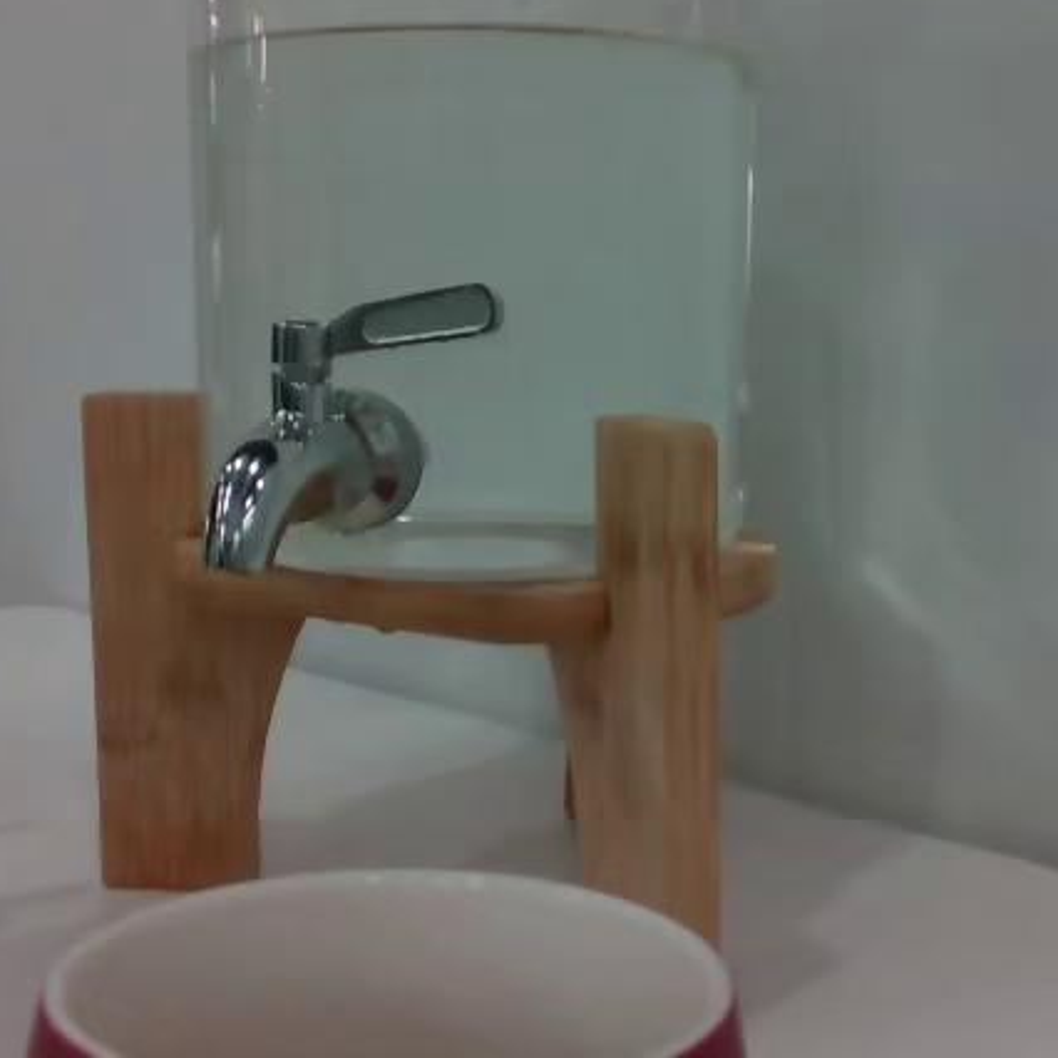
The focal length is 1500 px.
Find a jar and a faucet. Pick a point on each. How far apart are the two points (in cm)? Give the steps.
Jar: at (470, 78), depth: about 35.7 cm
Faucet: at (339, 455), depth: about 34.3 cm
Offset in the image plane: about 9.4 cm
Depth offset = 35.7 - 34.3 = 1.4 cm
Distance = sqrt(offset in the image plane^2 + depth offset^2) = sqrt(9.4^2 + 1.4^2) = 9.5 cm
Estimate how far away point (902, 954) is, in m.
0.410
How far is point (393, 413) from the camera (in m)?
0.360
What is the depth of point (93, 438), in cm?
42.5
